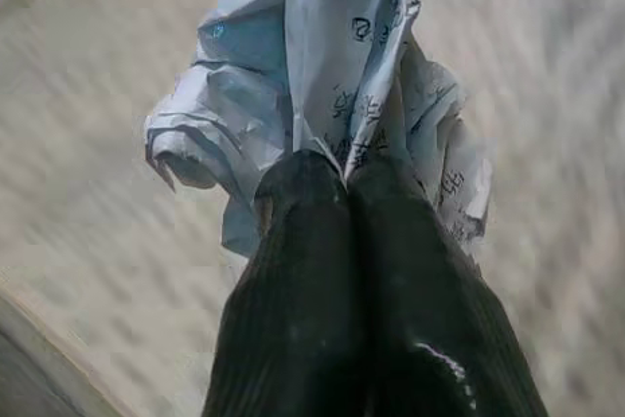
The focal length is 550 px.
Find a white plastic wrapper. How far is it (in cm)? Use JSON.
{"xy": [311, 61], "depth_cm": 10.0}
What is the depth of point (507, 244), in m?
0.20
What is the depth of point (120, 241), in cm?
21.3
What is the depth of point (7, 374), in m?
0.18
